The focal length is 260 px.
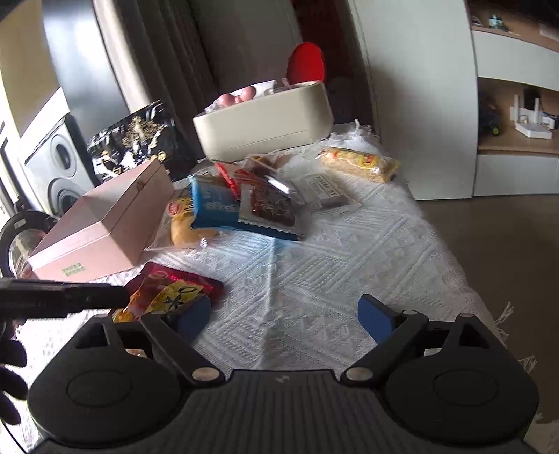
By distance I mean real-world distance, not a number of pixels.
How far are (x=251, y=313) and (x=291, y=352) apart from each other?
1.75 inches

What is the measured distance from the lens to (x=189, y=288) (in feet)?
0.636

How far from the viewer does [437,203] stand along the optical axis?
1021 millimetres

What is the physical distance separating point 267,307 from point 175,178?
0.377 m

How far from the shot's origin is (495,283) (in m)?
0.648

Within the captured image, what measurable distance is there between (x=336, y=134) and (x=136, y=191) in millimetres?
322

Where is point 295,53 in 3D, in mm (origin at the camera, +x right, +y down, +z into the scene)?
(37, -527, 620)

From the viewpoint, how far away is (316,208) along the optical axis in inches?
9.89

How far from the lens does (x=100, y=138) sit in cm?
42.3

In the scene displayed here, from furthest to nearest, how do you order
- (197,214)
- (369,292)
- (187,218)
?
(187,218) > (197,214) > (369,292)

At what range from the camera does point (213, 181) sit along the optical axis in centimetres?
27.6

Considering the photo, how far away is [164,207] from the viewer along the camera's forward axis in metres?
0.367

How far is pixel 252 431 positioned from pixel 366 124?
3.541ft

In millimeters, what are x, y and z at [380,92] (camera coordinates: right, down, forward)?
(359, -525, 807)

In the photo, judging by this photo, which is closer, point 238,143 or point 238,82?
point 238,143

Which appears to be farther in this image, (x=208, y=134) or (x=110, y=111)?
(x=110, y=111)

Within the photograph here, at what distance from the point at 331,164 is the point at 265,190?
100mm

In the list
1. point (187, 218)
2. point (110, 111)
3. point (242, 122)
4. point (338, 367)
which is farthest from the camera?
point (110, 111)

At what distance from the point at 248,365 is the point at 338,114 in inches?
43.10

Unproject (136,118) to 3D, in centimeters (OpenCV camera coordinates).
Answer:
(-28.1, -22.5, 40.9)

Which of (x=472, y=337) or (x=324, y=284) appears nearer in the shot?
(x=472, y=337)

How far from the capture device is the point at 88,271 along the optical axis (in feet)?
0.847

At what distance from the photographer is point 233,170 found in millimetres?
297
